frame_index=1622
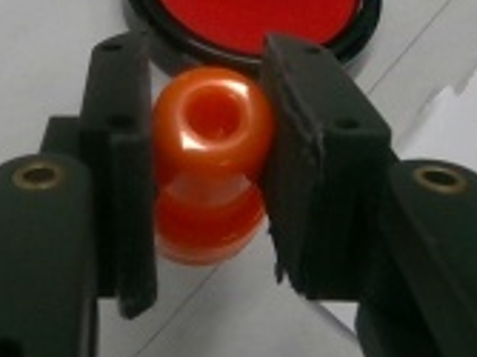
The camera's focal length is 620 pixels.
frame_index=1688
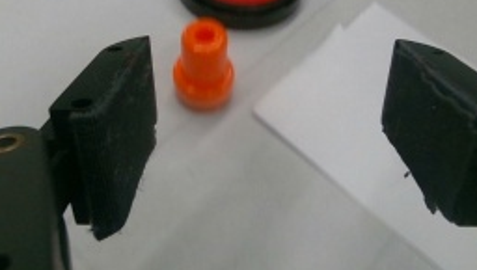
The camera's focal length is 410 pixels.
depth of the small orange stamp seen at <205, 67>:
6.1 inches
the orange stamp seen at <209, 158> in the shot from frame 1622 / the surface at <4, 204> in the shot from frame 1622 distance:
1.5 inches
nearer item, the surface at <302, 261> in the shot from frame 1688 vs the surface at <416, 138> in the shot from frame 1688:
The surface at <416, 138> in the shot from frame 1688
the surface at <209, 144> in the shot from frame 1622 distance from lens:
3.9 inches
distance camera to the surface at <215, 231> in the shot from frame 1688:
6.0 inches
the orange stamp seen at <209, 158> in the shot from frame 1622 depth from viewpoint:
3.9 inches
